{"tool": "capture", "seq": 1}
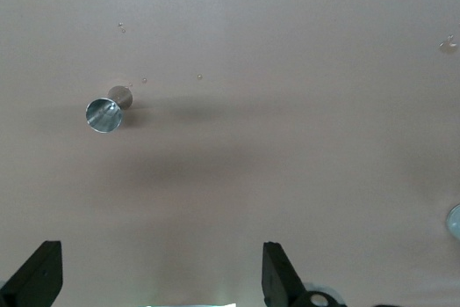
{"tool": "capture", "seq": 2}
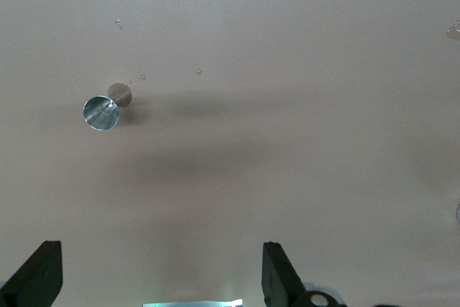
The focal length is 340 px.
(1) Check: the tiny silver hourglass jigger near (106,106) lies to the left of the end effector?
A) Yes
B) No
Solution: A
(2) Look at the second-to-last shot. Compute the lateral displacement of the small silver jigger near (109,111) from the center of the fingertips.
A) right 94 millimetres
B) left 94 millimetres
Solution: B
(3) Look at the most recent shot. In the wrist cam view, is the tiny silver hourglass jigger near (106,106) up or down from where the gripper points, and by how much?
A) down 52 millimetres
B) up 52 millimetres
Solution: B
